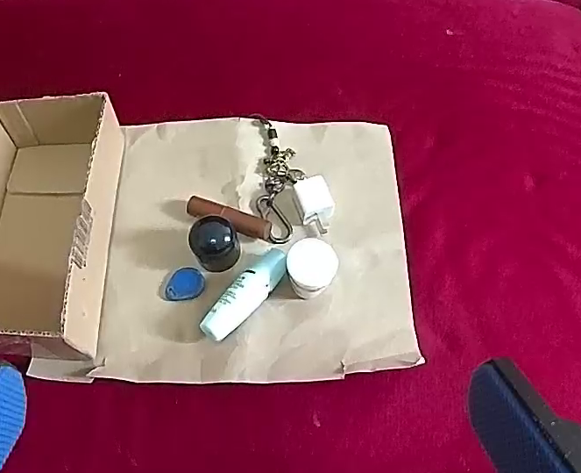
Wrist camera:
Input: How far away from the viewer does the spot at column 23, row 2 sit?
Output: approx. 582 mm
Input: How far away from the viewer does the spot at column 141, row 11 sit?
Output: approx. 568 mm
Input: How far away from the viewer does the spot at column 24, row 327 sit?
Output: approx. 394 mm
Input: How far away from the viewer does the spot at column 190, row 256 sit?
Output: approx. 438 mm
Input: How far away from the viewer does the spot at column 130, row 23 sit?
Output: approx. 558 mm
Input: How far away from the viewer does the spot at column 414, row 187 sit?
Output: approx. 474 mm
Input: the depth at the spot at column 10, row 110?
Output: approx. 423 mm
